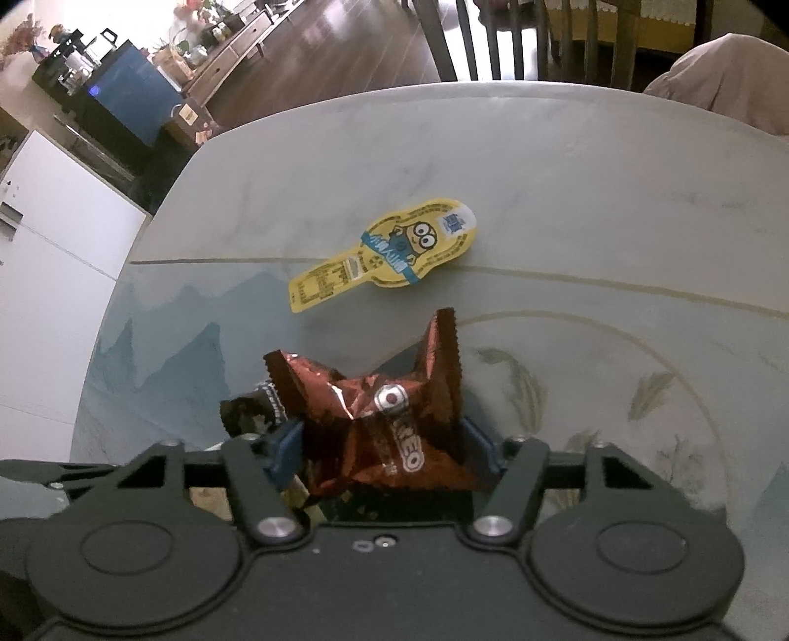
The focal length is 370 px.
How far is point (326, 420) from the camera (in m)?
0.131
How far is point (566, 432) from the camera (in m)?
0.159
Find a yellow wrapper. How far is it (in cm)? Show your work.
Location: (407, 243)
Endpoints: (292, 279), (476, 226)
Size in the image = sqrt((476 - 292)**2 + (279 - 226)**2) = 191 px
Actual size ~ 11.8 cm
Depth = focal length * actual size / size in the image = 370 * 11.8 / 191 = 22.9 cm
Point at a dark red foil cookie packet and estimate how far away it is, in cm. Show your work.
Location: (382, 430)
Endpoints: (305, 421), (461, 399)
Size in the image = sqrt((461 - 305)**2 + (421 - 399)**2) = 158 px
Actual size ~ 5.9 cm
Depth = focal length * actual size / size in the image = 370 * 5.9 / 158 = 13.8 cm
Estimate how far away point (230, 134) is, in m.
0.356
